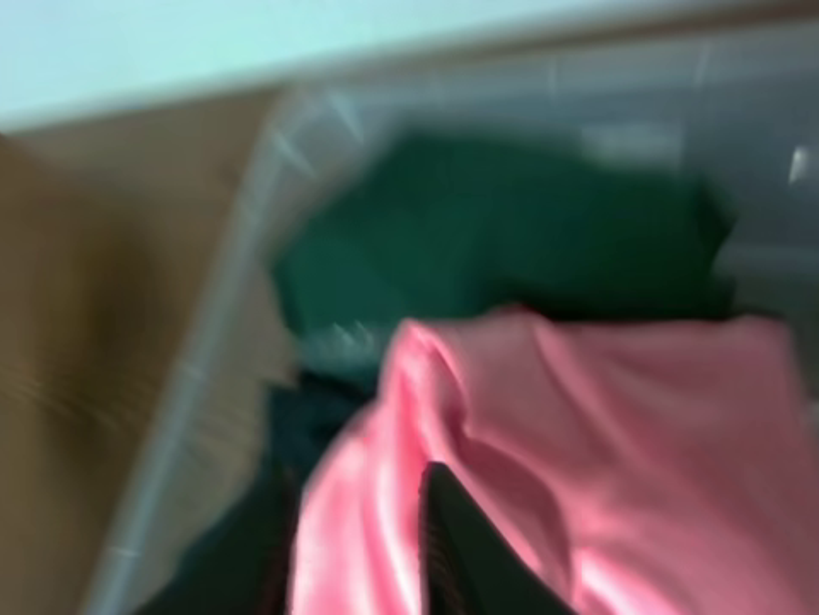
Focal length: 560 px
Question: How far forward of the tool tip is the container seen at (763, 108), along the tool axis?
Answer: 132 millimeters

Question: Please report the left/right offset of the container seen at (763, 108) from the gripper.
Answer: right by 141 millimeters

